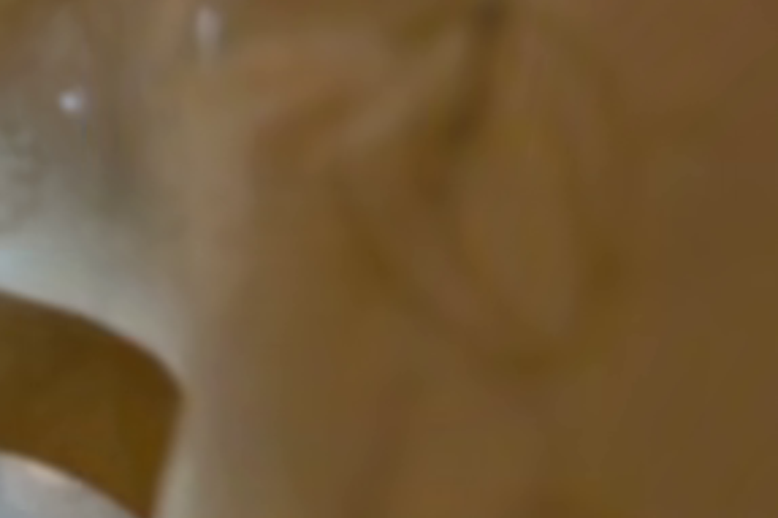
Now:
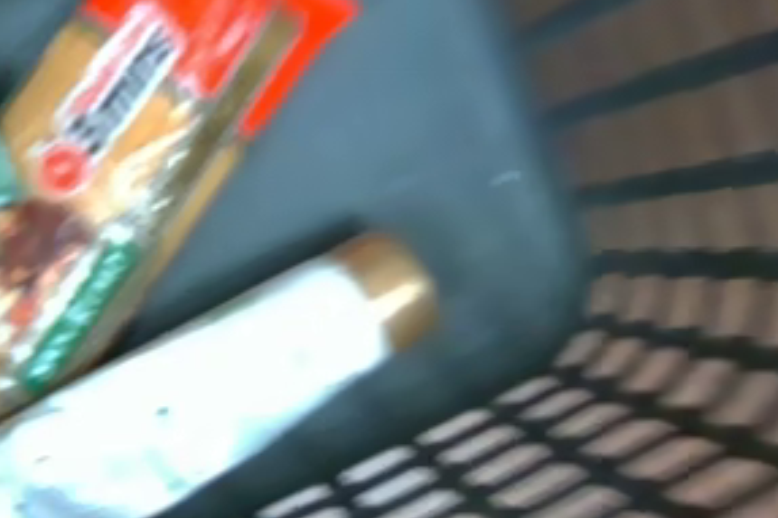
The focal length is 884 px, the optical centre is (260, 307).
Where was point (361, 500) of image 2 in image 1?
out of view
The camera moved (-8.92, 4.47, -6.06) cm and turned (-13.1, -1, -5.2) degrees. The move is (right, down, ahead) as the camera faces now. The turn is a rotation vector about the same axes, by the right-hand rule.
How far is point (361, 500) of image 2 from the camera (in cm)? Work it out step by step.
Same point in image 1: out of view, so can't triangulate
Depth ≈ 33.4 cm
